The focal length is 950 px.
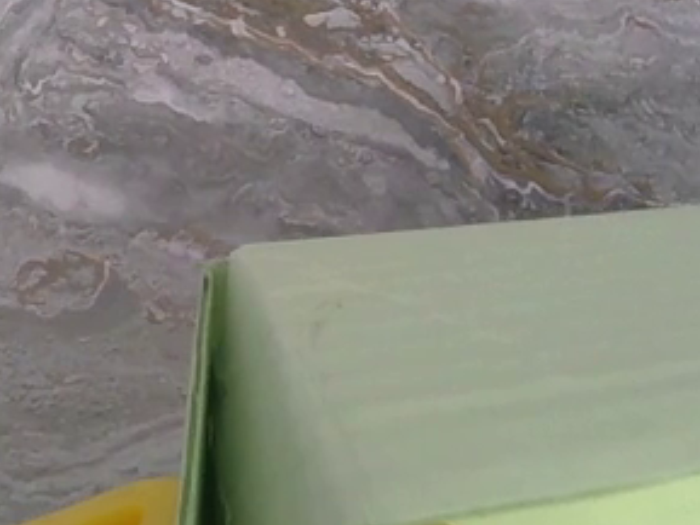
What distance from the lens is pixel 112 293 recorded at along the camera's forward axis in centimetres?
22.4

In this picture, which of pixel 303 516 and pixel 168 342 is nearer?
pixel 303 516

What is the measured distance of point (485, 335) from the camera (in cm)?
7.4

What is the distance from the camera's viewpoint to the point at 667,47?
300 mm

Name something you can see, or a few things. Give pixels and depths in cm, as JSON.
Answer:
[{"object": "paper box", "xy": [594, 390], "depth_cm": 6.9}]

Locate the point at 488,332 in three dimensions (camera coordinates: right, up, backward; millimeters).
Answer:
(10, -5, -75)

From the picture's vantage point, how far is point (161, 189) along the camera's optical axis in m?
0.241

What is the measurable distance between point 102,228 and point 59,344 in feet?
0.106

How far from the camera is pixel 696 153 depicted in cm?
28.1

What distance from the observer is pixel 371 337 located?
73 millimetres

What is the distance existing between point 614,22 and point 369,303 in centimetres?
24.9

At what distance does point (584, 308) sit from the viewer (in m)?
0.080

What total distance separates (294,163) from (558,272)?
171mm

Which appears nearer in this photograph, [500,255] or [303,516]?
[303,516]

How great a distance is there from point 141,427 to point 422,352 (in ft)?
0.497

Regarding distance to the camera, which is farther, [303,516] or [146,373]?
[146,373]

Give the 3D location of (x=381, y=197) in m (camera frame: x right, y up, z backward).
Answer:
(0.008, 0.017, -0.253)

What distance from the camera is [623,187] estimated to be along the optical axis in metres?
0.270
